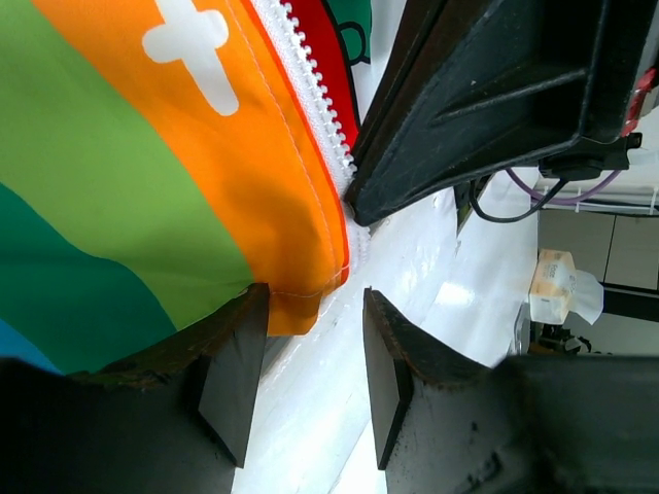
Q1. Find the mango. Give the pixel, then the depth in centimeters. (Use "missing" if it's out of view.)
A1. missing

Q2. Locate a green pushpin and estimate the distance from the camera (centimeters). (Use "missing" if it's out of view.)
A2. missing

